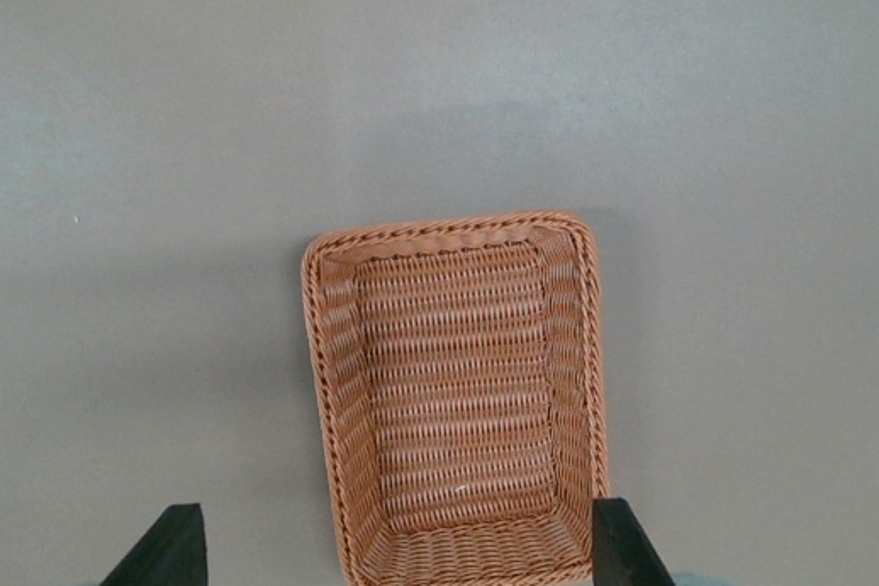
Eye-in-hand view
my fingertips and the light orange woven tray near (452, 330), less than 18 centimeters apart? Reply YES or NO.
NO.
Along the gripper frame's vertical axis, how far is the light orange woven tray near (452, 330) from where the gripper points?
4.4 centimeters down.
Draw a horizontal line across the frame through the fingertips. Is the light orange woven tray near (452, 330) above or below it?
Above.
